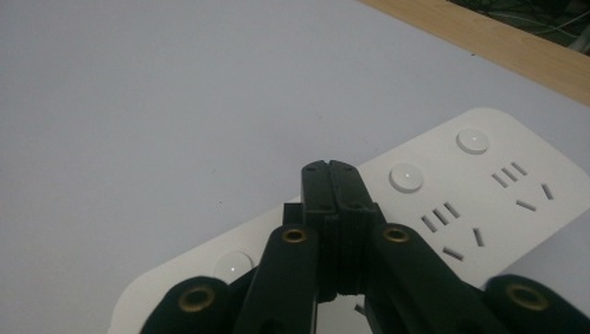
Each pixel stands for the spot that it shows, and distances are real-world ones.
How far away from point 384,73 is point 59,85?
0.826ft

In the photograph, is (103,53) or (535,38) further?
(535,38)

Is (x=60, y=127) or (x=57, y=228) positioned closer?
(x=57, y=228)

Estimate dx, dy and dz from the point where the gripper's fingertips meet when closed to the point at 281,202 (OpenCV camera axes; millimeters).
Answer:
(-16, 14, 58)

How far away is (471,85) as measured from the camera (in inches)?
8.57

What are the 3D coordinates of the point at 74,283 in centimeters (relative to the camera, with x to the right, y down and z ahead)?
(-10.8, 5.7, 14.8)

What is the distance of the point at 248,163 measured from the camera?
186 millimetres

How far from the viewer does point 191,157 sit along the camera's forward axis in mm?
190

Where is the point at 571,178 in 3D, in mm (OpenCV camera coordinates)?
(126, 6, 137)

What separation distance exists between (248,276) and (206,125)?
153mm

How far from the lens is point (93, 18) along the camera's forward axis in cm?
28.6

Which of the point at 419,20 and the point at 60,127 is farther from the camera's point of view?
the point at 419,20

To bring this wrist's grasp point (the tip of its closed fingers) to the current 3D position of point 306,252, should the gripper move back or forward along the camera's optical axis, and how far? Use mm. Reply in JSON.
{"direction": "back", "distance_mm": 48}

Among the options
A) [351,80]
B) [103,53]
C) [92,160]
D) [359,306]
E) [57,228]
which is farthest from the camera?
[103,53]

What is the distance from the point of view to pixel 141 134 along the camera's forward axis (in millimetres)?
202

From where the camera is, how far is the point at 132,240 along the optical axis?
160 mm

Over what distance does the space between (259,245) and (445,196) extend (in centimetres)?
8.4

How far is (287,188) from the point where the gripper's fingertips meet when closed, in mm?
65

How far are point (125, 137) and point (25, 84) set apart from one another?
0.111 meters

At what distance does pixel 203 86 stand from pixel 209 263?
15.0cm

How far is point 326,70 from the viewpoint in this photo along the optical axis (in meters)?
0.236

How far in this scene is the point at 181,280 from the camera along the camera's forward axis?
4.57 inches

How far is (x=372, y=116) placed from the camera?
207mm

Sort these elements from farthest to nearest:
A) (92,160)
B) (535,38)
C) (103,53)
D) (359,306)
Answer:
(535,38) → (103,53) → (92,160) → (359,306)

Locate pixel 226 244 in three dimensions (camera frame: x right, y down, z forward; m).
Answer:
(-0.028, 0.032, 0.124)

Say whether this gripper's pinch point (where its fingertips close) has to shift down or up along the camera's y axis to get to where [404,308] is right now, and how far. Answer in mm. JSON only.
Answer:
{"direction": "down", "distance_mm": 19}

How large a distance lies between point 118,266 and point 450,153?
0.571ft
